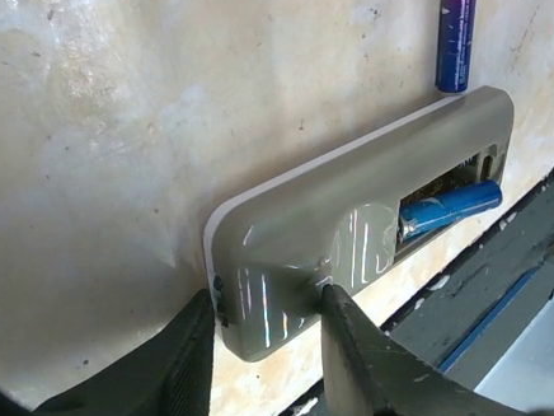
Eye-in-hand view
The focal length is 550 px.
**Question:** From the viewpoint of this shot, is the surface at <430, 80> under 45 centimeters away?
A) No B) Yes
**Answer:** B)

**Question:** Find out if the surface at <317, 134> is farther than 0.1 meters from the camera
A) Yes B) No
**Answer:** A)

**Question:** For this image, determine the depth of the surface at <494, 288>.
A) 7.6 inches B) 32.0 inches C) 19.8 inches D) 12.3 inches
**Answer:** D)

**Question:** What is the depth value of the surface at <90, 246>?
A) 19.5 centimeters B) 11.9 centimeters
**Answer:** B)

